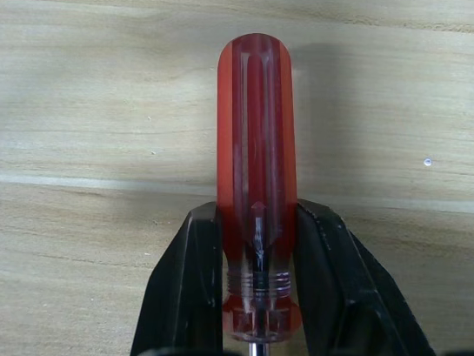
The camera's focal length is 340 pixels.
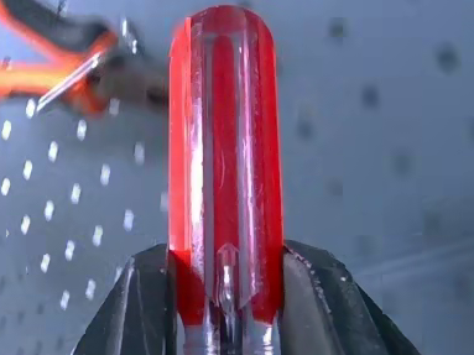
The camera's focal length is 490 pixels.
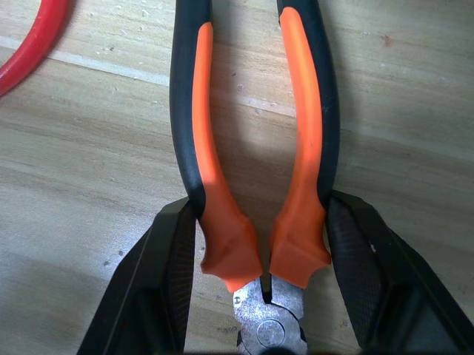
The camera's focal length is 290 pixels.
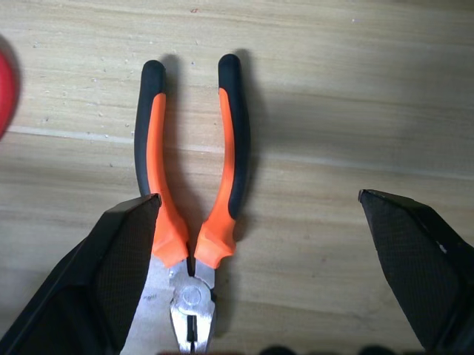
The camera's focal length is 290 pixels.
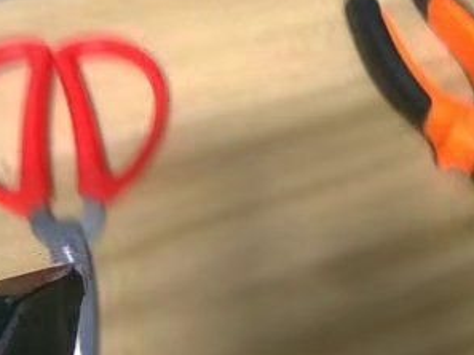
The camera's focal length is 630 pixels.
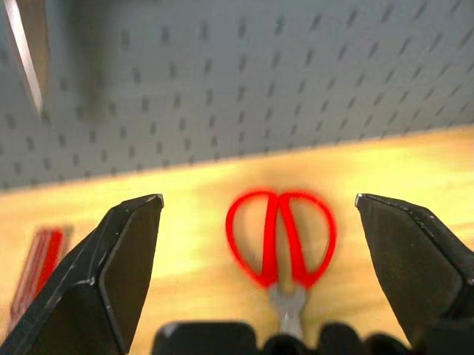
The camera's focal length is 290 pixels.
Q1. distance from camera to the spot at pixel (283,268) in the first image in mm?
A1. ~89 millimeters.

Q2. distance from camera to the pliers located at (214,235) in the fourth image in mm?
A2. ~143 millimeters.

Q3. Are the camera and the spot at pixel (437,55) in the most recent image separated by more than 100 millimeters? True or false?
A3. True.

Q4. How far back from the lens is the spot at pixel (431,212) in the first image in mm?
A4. ~115 millimeters.

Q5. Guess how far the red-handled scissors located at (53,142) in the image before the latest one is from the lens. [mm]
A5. ~248 millimeters.

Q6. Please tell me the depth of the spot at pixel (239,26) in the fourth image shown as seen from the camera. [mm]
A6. ~161 millimeters.

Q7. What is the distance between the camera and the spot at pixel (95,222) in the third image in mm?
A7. ~112 millimeters.

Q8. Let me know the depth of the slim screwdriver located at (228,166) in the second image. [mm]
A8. ~99 millimeters.

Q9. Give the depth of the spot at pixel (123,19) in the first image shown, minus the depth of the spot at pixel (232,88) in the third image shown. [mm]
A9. 29 millimeters.

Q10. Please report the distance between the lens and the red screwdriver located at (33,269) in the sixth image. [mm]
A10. ~222 millimeters.

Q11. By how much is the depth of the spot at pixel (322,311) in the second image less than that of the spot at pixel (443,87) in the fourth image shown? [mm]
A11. 84 millimeters.

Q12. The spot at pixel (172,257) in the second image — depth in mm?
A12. ~95 millimeters.

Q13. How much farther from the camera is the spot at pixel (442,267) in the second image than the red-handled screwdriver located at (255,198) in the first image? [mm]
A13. 81 millimeters.

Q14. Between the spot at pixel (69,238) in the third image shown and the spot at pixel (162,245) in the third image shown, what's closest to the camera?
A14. The spot at pixel (162,245) in the third image shown.

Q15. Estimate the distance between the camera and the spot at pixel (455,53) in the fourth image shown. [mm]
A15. ~158 millimeters.

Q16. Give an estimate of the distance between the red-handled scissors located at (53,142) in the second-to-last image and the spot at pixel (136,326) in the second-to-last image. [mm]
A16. ~84 millimeters.

